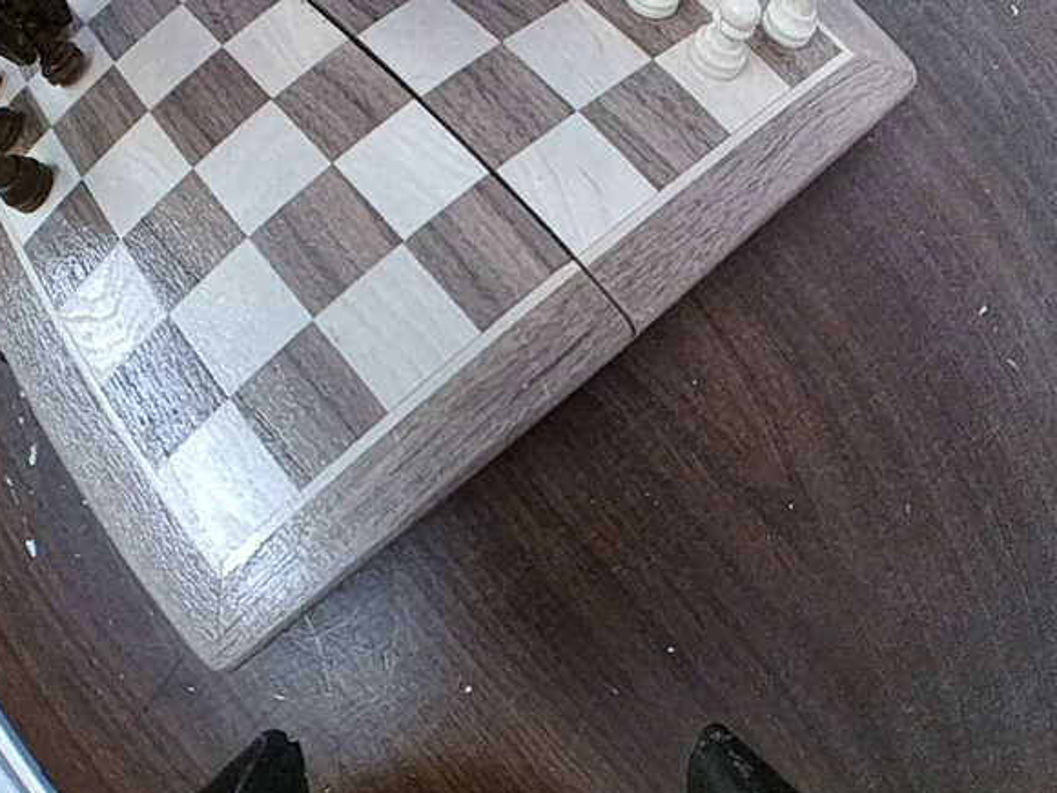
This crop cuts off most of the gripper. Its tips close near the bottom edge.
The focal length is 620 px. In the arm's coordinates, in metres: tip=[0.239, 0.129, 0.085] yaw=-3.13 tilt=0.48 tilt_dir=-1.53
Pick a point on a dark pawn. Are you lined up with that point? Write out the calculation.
Dark pawn: at (6, 128)
Where the gripper would land: (497, 641)
Offset right in the image ~ -0.162 m
Offset up in the image ~ 0.165 m
Image right, in the arm's axes = (cos(yaw), sin(yaw)) = (cos(-3.13), sin(-3.13)) = (-1.000, -0.012)
Image up, in the arm's axes = (-sin(yaw), cos(yaw)) = (0.012, -1.000)
Move = offset right * image right + offset up * image up = -0.162 * (-1.000, -0.012) + 0.165 * (0.012, -1.000) = (0.164, -0.163) m
Goal = tip + move = (0.239, 0.129) + (0.164, -0.163) = (0.403, -0.034) m
Length of the move = sqrt(0.164**2 + (-0.163)**2) = 0.231 m
Lined up (within 0.02 m)? 0.231 >= 0.02, so no
